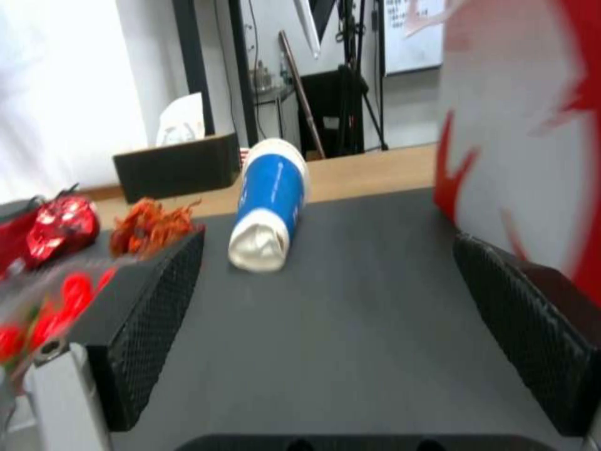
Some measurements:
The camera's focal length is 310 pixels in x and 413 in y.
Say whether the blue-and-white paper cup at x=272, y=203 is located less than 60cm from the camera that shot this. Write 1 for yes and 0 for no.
1

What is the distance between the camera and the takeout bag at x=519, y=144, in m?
0.204m.

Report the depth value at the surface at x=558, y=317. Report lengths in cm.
7.5cm.

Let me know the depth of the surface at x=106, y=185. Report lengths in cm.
70.2cm.

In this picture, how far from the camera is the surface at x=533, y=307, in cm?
8.1cm.

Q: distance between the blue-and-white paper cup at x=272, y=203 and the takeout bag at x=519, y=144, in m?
0.223m.

